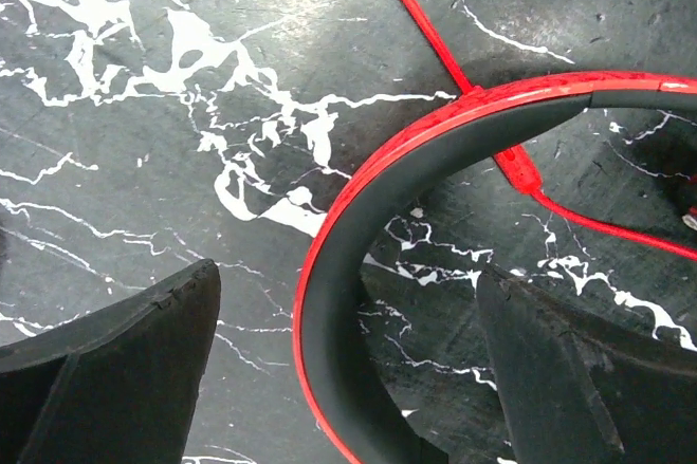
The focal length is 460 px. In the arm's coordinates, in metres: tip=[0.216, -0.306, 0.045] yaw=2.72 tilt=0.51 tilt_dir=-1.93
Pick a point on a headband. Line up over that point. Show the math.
Headband: pixel (381, 168)
Where the gripper would land: (347, 269)
Error right in the image ≈ 0.010 m
Error up in the image ≈ 0.037 m
Image right, in the arm's axes = (cos(yaw), sin(yaw)) = (cos(2.72), sin(2.72)) = (-0.912, 0.409)
Image up, in the arm's axes = (-sin(yaw), cos(yaw)) = (-0.409, -0.912)
Move = error right * image right + error up * image up = 0.010 * (-0.912, 0.409) + 0.037 * (-0.409, -0.912) = (-0.024, -0.030) m
Target = tip + move = (0.216, -0.306) + (-0.024, -0.030) = (0.192, -0.336) m
Length of the move = sqrt((-0.024)^2 + (-0.030)^2) = 0.038 m
Lined up already (within 0.02 m)? 0.038 >= 0.02, so no
